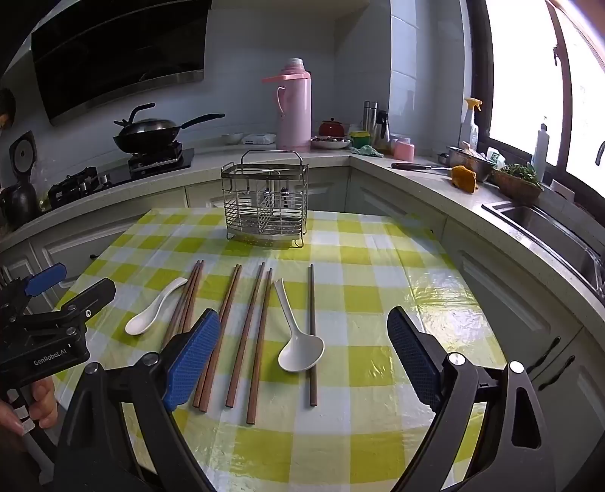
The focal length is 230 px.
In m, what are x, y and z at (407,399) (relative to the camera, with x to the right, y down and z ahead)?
(0.116, 0.168, 0.204)

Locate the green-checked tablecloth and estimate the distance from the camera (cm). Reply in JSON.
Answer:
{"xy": [359, 265], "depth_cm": 41.3}

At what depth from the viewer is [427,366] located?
2.81 inches

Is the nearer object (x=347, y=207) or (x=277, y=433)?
(x=277, y=433)

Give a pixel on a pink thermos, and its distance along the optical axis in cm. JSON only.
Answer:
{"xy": [293, 106], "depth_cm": 70.4}

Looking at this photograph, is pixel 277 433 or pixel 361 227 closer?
pixel 277 433

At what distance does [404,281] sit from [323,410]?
26.0 cm

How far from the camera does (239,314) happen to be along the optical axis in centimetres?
31.0

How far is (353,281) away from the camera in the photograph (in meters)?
0.375

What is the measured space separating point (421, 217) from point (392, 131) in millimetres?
539

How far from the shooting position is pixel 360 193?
83.1 cm

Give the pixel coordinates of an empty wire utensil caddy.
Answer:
(265, 204)

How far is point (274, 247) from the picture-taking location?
0.454 metres

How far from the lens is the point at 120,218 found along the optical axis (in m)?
0.585

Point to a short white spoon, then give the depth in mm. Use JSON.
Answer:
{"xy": [151, 310], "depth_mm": 284}

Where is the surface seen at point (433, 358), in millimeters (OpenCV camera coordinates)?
(49, 42, 72)

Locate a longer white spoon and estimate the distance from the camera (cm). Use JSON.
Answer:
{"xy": [299, 348], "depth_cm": 25.7}

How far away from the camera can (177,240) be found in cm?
46.8

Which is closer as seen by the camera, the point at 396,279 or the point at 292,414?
the point at 292,414

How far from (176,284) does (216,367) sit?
0.160m

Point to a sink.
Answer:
[548,227]

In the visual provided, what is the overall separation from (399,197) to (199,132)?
1037mm

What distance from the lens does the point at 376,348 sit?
0.268 metres
